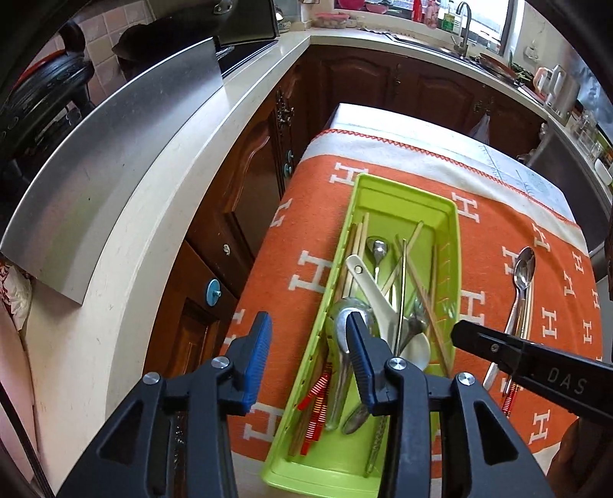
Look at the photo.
Tell me the distance from the viewpoint to the spot at pixel (493, 181). Report lengths in cm.
Approx. 30.6 cm.
Of the lime green utensil tray @ (452, 229) and the spot at pixel (417, 339), which sits deeper in the scene?
The lime green utensil tray @ (452, 229).
Is the white ladle spoon @ (373, 287) farther from the camera than the spot at pixel (187, 259), or is it the other way around?
The spot at pixel (187, 259).
Would the white countertop @ (153, 199) be more than 10 cm from the camera in this shot? Return a boolean.
True
